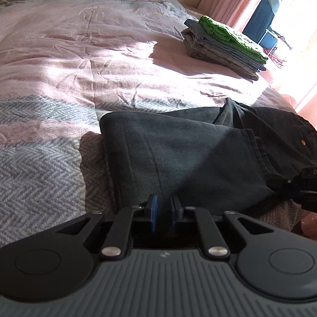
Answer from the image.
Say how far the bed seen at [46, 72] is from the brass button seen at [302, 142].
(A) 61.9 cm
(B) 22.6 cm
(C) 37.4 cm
A
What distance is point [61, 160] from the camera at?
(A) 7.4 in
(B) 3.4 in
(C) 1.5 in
A
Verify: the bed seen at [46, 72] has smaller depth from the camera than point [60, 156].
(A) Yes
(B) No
B
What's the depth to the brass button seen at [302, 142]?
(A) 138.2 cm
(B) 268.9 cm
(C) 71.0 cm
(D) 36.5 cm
D
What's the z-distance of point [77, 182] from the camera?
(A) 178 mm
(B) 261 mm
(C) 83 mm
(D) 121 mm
A
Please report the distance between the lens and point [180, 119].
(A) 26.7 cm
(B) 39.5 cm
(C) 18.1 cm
A
